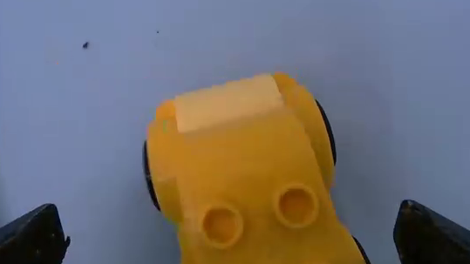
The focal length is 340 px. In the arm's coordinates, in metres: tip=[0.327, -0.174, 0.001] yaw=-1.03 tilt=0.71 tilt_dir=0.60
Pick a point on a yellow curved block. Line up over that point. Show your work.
Yellow curved block: pixel (241, 164)
Where the gripper would land: (229, 221)
Gap right in the picture: about 0.004 m
Gap up in the picture: about 0.015 m
Picture right, in the arm's axes = (cos(yaw), sin(yaw)) = (cos(-1.03), sin(-1.03)) = (0.515, -0.857)
Picture up, in the arm's axes = (-sin(yaw), cos(yaw)) = (0.857, 0.515)
Move = gap right * picture right + gap up * picture up = 0.004 * (0.515, -0.857) + 0.015 * (0.857, 0.515) = (0.015, 0.004) m
New position = tip + move = (0.327, -0.174) + (0.015, 0.004) = (0.342, -0.170) m
Length of the move = sqrt(0.015^2 + 0.004^2) = 0.016 m
Lined up before moving (within 0.02 m)? 0.016 < 0.02, so yes
